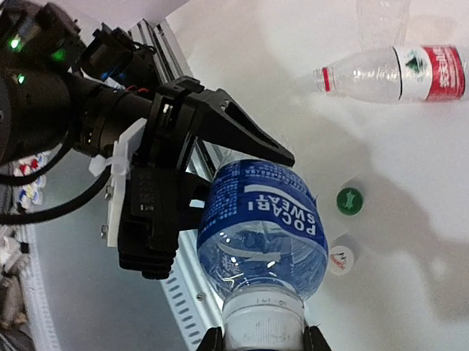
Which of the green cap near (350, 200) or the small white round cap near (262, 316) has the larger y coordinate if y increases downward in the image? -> the small white round cap
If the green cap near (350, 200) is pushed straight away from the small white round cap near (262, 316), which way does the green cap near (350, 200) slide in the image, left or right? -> right
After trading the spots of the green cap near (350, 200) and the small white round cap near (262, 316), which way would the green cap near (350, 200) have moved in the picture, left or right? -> left
